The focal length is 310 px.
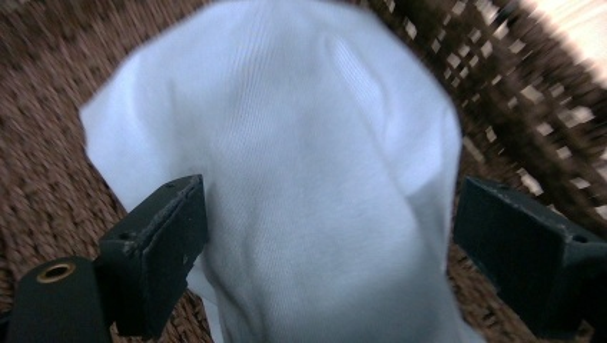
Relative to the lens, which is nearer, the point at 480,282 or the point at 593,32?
the point at 480,282

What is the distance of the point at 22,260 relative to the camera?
162 mm

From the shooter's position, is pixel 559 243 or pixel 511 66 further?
pixel 511 66

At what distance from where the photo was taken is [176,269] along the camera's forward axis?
0.249 feet

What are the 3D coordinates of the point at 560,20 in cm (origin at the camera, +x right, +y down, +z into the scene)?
(14.5, -8.5, 17.4)

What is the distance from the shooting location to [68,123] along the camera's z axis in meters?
0.177

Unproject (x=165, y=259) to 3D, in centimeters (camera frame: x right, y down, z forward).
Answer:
(-3.1, 2.0, 7.0)

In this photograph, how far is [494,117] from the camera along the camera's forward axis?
145 mm

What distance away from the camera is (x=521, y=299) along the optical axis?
71 mm

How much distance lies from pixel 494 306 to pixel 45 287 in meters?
0.172

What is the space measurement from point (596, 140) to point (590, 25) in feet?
0.365

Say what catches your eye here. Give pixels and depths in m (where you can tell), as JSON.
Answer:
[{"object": "white cloth", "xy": [287, 177]}, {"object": "woven basket", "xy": [516, 92], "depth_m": 0.129}]

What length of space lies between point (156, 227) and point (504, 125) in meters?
0.148

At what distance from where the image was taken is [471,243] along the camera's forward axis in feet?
0.285

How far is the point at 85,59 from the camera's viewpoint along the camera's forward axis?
0.185 meters

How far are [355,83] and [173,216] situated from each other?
0.071 metres

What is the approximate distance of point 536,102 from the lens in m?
0.123

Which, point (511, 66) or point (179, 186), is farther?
point (511, 66)
